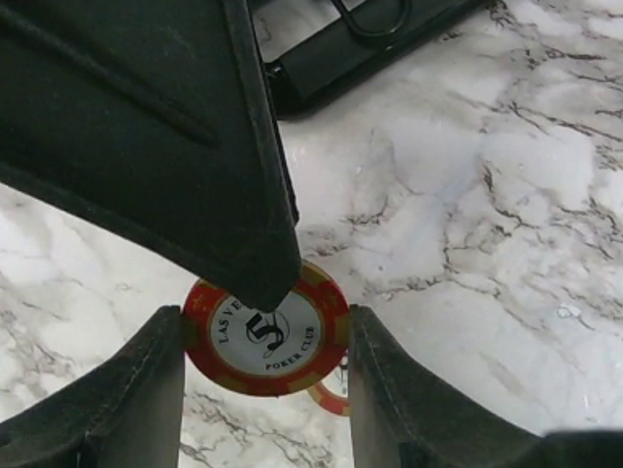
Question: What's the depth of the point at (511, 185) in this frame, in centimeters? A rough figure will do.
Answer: 25 cm

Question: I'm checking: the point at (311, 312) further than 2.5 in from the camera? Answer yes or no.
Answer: yes

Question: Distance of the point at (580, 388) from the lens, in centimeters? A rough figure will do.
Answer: 22 cm

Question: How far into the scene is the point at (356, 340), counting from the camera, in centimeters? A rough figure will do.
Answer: 12 cm

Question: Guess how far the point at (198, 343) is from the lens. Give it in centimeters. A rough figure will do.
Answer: 15 cm

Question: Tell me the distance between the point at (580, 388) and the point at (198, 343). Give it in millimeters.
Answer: 148 mm

